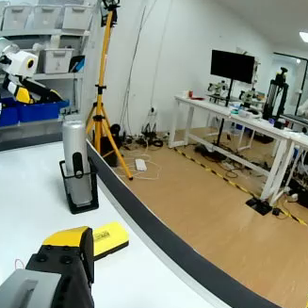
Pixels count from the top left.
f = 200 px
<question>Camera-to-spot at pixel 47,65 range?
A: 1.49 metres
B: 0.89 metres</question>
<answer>A: 1.49 metres</answer>
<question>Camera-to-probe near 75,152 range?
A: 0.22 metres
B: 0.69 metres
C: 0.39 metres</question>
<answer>C: 0.39 metres</answer>
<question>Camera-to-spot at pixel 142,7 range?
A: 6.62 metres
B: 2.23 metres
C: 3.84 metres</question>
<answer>B: 2.23 metres</answer>
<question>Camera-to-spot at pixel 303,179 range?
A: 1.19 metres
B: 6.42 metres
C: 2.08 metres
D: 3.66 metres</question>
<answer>C: 2.08 metres</answer>
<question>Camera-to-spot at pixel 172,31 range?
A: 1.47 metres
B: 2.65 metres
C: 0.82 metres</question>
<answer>B: 2.65 metres</answer>
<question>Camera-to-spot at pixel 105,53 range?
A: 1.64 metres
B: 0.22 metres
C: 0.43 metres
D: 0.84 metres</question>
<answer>A: 1.64 metres</answer>
